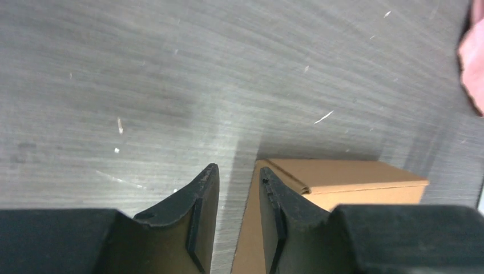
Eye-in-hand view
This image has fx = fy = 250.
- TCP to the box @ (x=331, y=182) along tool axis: 0.7 inches
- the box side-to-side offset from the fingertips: right by 3.0 inches
